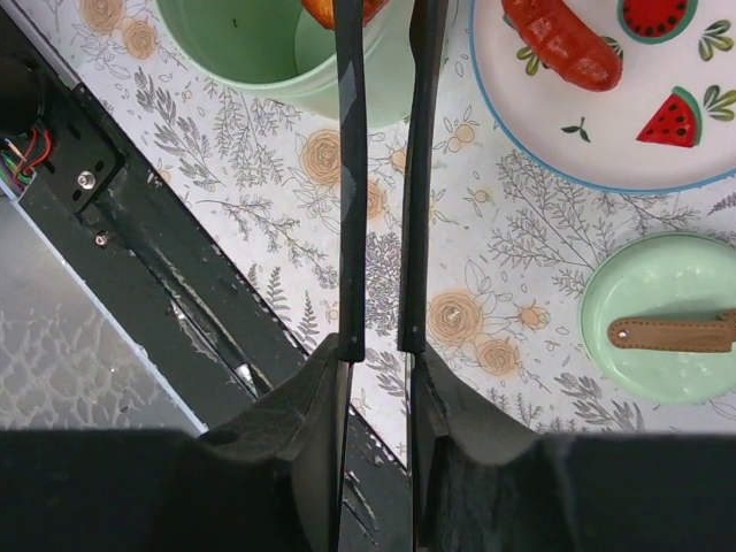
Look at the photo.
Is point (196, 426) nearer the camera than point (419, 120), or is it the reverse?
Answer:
Point (419, 120).
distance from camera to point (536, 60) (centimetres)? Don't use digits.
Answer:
Thirty centimetres.
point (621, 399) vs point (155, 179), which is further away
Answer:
Point (155, 179).
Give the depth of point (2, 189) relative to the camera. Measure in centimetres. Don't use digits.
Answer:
Forty-five centimetres.
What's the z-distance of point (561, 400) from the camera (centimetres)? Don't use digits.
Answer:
Thirty-five centimetres.
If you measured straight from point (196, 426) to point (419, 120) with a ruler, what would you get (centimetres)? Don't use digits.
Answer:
Thirty-eight centimetres.
